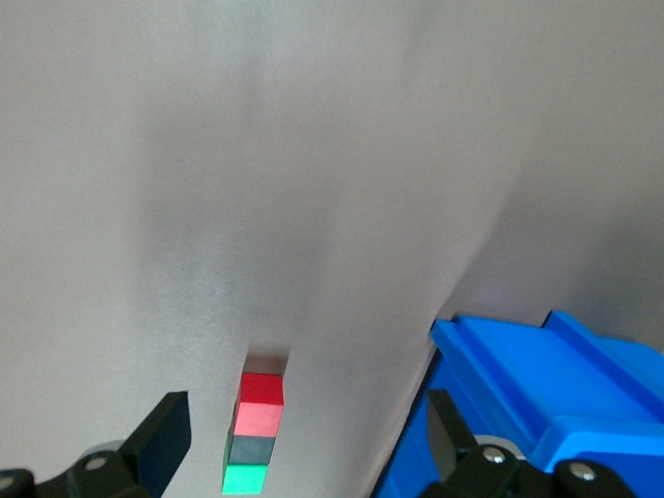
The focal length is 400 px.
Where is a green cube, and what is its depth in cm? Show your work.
Position in the image: (243, 479)
Edges: (223, 479), (264, 480)
Apparent size = √((264 − 223)² + (480 − 479)²) = 41 px
Actual size ≈ 3.5 cm
Distance = focal length × actual size / apparent size = 400 × 3.5 / 41 = 34.1 cm
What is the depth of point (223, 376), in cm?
34.1
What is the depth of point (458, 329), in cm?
34.2
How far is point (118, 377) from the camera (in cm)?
32.2
